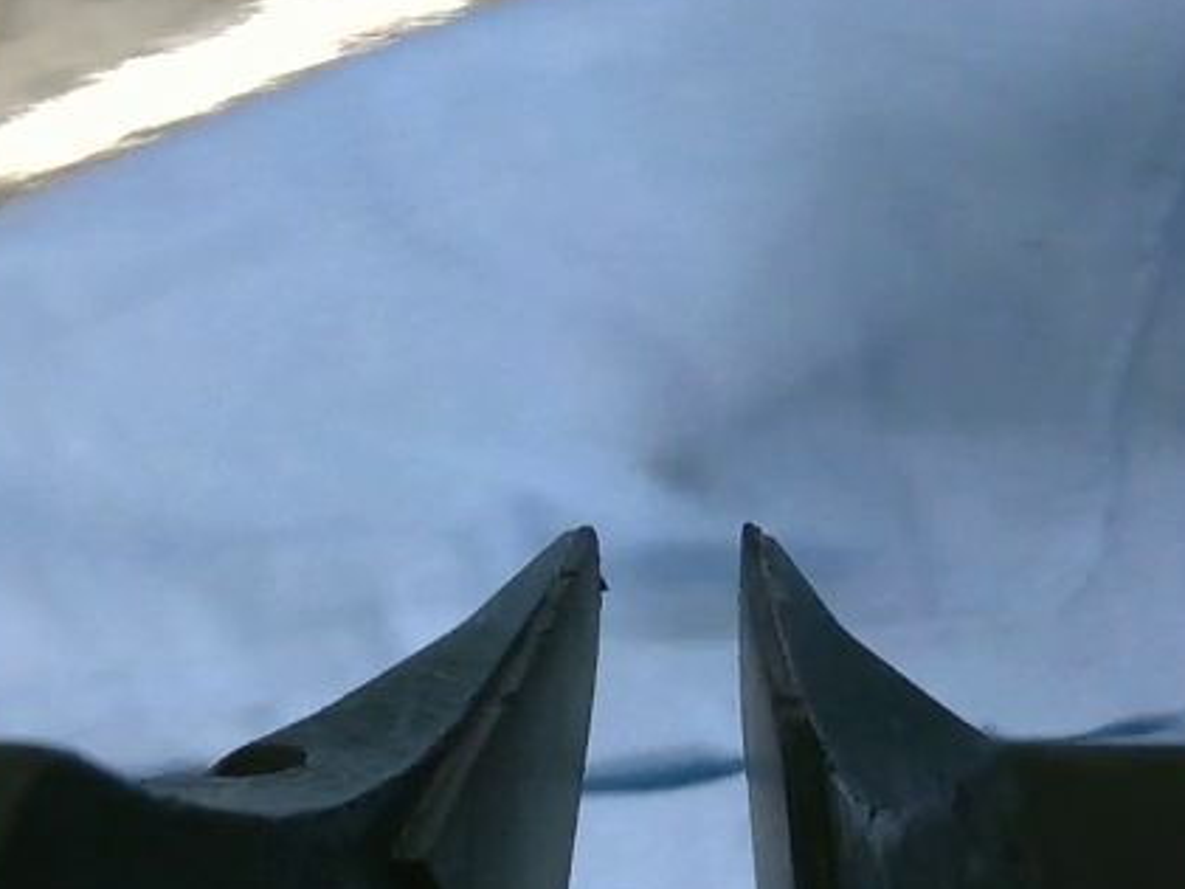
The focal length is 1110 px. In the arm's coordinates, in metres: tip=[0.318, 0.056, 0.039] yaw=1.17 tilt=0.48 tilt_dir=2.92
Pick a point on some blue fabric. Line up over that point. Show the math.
Blue fabric: at (941, 220)
Where the gripper would land: (688, 470)
Offset right in the picture ≈ 0.036 m
Offset up in the picture ≈ 0.040 m
Picture right, in the arm's axes = (cos(yaw), sin(yaw)) = (cos(1.17), sin(1.17)) = (0.390, 0.921)
Picture up, in the arm's axes = (-sin(yaw), cos(yaw)) = (-0.921, 0.390)
Move = offset right · picture right + offset up · picture up = 0.036 · (0.390, 0.921) + 0.040 · (-0.921, 0.390) = (-0.023, 0.049) m
New position = tip + move = (0.318, 0.056) + (-0.023, 0.049) = (0.295, 0.105) m
Length of the move = √((-0.023)² + 0.049²) = 0.054 m
Lined up before the move (within 0.02 m)? 0.054 ≥ 0.02, so no
